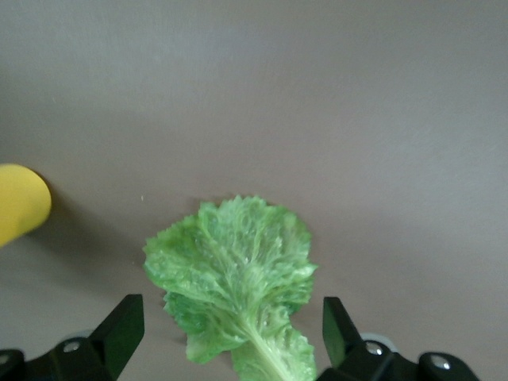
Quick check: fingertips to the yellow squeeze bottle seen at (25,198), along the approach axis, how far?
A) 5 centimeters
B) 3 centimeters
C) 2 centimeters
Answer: B)
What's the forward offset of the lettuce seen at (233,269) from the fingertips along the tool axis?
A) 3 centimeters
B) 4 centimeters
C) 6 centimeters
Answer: B)
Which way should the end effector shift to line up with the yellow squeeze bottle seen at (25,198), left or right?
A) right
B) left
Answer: B)
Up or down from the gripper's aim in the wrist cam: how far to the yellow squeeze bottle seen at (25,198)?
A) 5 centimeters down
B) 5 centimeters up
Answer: B)
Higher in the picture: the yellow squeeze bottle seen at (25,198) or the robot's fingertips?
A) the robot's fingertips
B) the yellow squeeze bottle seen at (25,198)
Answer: B)
